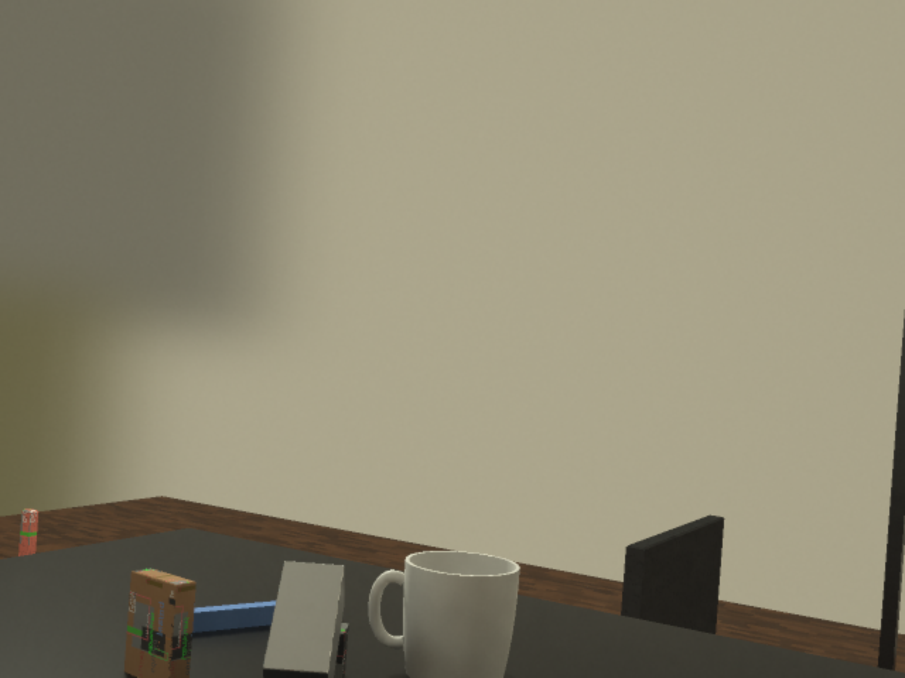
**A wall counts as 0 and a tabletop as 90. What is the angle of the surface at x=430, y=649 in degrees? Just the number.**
6

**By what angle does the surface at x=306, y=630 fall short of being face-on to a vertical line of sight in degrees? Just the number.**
40

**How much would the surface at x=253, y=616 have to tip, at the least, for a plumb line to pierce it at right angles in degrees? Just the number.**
90

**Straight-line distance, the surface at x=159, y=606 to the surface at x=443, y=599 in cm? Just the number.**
21.8

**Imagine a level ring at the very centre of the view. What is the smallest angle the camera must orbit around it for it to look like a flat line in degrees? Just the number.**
0

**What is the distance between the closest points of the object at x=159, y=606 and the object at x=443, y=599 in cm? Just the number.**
14.9

